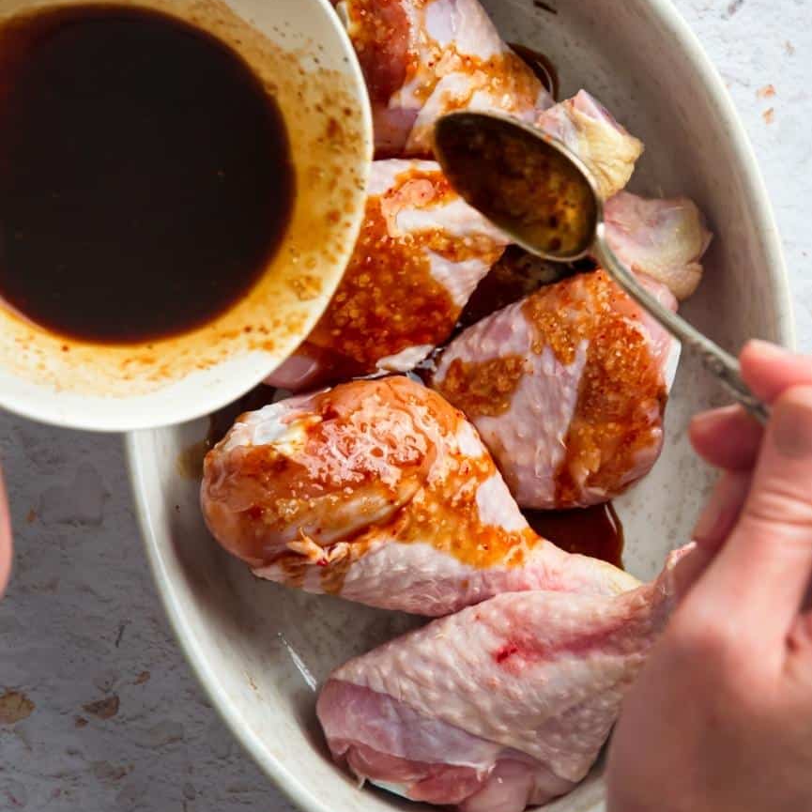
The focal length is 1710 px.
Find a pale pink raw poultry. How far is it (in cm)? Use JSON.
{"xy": [379, 504], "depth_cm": 49.4}
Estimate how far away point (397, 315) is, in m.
0.515
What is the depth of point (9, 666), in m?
0.556
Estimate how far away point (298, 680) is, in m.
0.538
